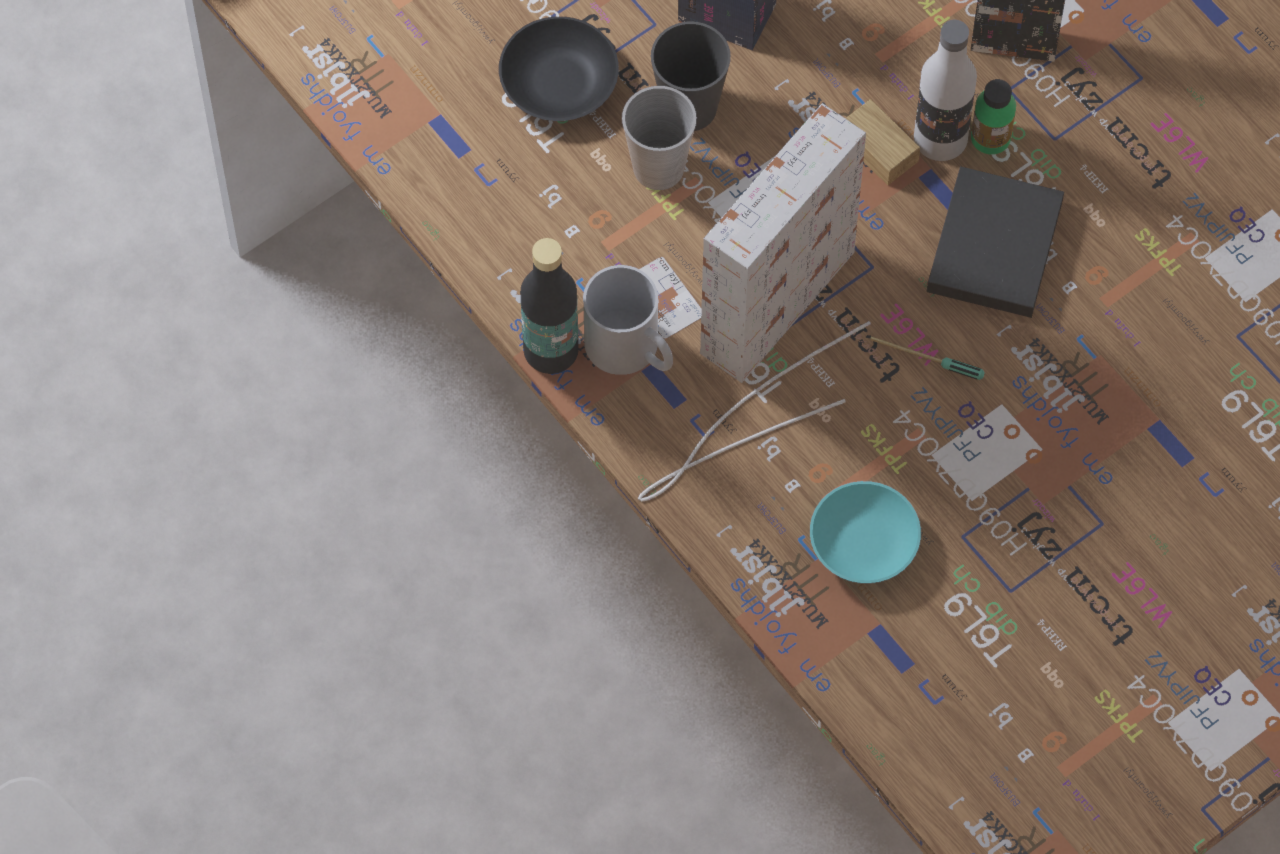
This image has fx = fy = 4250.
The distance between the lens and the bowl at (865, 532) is fifteen feet.
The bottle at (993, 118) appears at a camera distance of fifteen feet.
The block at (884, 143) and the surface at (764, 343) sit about one foot from each other.
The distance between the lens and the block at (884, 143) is fifteen feet.
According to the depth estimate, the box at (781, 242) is fourteen feet from the camera.
